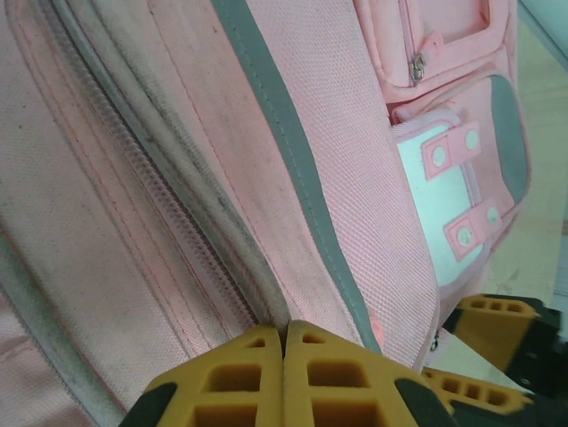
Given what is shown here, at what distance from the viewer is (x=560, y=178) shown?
1.816 ft

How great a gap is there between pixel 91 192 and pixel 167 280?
0.04 meters

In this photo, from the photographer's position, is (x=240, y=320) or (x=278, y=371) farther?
(x=240, y=320)

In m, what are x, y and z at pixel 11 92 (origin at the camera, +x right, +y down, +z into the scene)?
(-0.076, -0.033, 0.095)

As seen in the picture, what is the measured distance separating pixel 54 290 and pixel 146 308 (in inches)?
1.06

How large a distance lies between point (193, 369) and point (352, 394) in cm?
3.1

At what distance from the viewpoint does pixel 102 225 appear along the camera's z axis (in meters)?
0.10

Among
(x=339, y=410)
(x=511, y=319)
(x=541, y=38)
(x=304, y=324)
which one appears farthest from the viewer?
(x=541, y=38)

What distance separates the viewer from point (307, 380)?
6.5 centimetres

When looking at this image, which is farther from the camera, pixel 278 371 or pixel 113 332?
pixel 113 332

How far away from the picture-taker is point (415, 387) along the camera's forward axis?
61 mm

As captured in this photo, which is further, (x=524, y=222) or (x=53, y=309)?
(x=524, y=222)

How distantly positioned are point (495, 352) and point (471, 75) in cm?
20.3

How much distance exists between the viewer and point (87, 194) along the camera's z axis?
102 mm

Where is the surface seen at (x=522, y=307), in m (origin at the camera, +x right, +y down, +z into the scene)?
(0.170, 0.067, 0.249)

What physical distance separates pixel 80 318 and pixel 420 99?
214 mm

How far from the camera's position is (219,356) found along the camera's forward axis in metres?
0.07

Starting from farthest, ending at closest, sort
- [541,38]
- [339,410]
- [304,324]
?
1. [541,38]
2. [304,324]
3. [339,410]

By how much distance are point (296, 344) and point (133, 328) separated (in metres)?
0.06

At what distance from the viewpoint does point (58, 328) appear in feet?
0.34

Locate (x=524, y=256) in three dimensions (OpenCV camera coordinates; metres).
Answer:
(0.341, 0.060, 0.495)

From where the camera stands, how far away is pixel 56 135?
9.8cm

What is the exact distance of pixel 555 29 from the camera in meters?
0.49
